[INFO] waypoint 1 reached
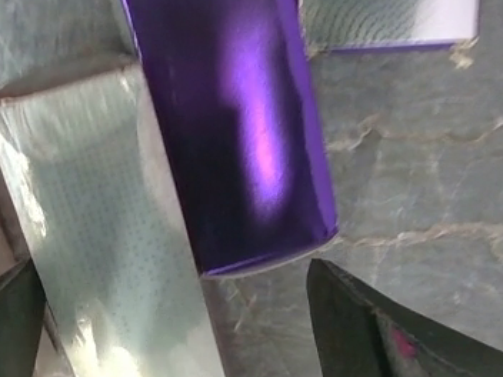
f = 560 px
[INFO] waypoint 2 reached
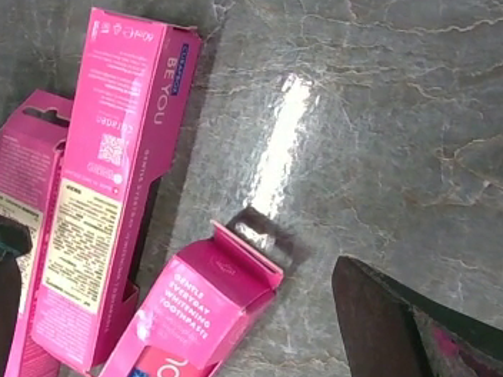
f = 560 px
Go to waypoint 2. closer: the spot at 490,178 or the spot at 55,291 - the spot at 490,178
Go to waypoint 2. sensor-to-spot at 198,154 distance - 252 millimetres
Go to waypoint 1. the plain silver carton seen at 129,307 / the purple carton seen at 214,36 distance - 69 millimetres
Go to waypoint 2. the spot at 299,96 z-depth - 232 millimetres
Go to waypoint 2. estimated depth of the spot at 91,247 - 239 millimetres
